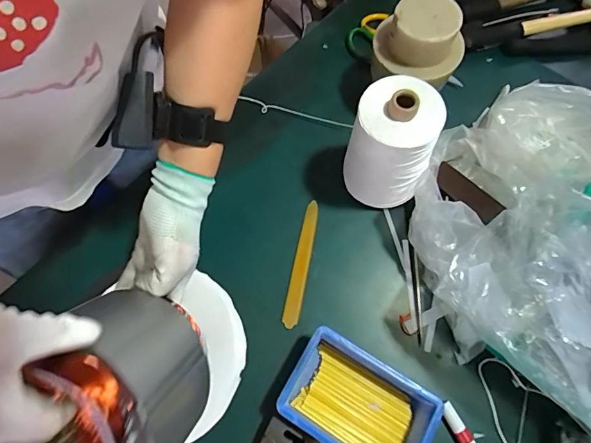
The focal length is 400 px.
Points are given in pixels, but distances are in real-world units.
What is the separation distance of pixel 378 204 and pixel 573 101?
297 millimetres

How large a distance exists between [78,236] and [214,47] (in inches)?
14.54

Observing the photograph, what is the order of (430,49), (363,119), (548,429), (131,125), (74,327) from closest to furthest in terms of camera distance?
(74,327) < (131,125) < (363,119) < (548,429) < (430,49)

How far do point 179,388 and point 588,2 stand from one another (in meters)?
0.831

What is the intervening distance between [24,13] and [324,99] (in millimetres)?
474

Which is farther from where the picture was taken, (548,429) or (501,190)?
(501,190)

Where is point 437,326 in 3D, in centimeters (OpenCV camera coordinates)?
(17.3, 12.6, 51.1)

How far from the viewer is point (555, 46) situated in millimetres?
659

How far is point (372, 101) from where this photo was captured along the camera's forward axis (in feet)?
1.365

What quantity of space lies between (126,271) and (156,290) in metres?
0.088

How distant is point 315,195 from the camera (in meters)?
0.572

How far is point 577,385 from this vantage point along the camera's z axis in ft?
1.333

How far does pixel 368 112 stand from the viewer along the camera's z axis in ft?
1.364

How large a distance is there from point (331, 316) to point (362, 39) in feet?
1.427

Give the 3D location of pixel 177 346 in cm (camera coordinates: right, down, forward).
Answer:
(-11.0, 11.3, 37.5)

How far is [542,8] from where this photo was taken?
66.3cm

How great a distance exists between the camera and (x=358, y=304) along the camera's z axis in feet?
1.735

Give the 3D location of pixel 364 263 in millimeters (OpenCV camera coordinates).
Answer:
(92, 53, 546)

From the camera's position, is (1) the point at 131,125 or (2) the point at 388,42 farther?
(2) the point at 388,42

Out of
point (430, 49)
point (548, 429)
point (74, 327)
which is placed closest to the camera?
point (74, 327)

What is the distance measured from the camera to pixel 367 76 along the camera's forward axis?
0.606m

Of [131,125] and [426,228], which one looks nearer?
[131,125]

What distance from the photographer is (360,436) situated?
44.9 centimetres
